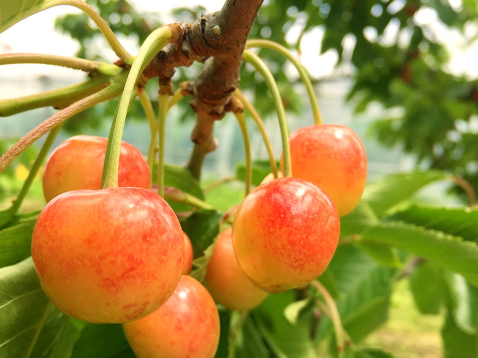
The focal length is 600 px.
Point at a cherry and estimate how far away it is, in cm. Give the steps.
Location: (108, 253)
Edges: (32, 253), (183, 253)
Size in the image = 183 - 32 = 151 px
Actual size ≈ 2.4 cm
Depth = focal length · actual size / size in the image = 600 · 2.4 / 151 = 9.5 cm
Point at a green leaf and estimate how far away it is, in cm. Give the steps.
Location: (359, 291)
Edges: (358, 340), (359, 250)
Size in the image = √((359 - 358)² + (340 - 250)²) = 90 px
Actual size ≈ 3.8 cm
Depth = focal length · actual size / size in the image = 600 · 3.8 / 90 = 25.3 cm
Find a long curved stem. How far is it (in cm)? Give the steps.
Location: (126, 99)
Edges: (102, 185), (162, 26)
Size in the image = √((162 - 102)² + (185 - 26)²) = 170 px
Actual size ≈ 3.0 cm
Depth = focal length · actual size / size in the image = 600 · 3.0 / 170 = 10.6 cm
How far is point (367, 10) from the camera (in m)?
0.298
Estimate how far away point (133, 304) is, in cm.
9.7
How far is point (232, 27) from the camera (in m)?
0.118
